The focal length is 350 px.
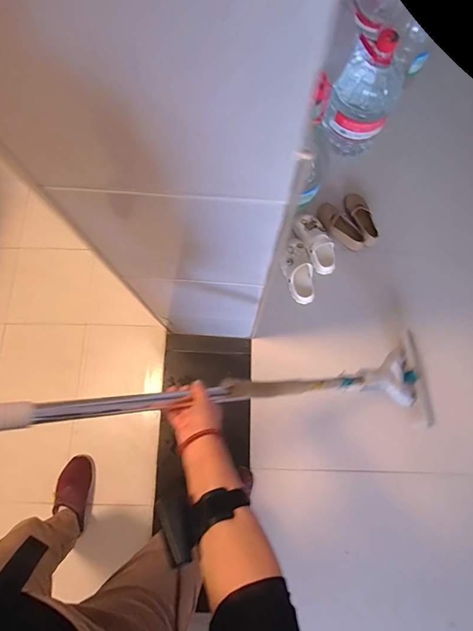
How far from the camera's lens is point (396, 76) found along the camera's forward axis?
1.19m

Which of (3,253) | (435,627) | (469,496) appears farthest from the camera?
(3,253)

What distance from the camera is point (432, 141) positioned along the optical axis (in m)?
1.73

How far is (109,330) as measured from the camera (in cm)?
128.2

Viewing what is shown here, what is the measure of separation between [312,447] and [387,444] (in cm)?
25.7

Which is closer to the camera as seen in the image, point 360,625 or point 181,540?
point 181,540

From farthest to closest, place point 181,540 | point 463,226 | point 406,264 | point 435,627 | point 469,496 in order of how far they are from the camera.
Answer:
1. point 406,264
2. point 463,226
3. point 469,496
4. point 435,627
5. point 181,540

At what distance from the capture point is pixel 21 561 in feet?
1.42

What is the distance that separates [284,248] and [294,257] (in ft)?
0.17

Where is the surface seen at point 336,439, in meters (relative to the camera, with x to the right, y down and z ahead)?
(0.349, 0.433, 1.212)

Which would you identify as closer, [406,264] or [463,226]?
[463,226]

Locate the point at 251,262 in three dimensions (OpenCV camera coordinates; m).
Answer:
(0.025, -0.091, 0.597)

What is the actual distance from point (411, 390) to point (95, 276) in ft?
3.87

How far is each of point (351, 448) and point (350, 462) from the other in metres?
0.05

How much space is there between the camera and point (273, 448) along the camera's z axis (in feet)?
3.93

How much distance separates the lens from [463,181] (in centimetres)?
166.5

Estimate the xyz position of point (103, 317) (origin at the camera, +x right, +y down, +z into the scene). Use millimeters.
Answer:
(-495, 7, 1295)

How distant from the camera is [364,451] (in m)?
1.22

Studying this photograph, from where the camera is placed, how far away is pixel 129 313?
1288 mm

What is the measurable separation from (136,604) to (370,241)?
4.066 feet

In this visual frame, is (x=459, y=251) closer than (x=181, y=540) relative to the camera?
No

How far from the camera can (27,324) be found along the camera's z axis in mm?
1281

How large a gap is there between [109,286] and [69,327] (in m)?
0.21
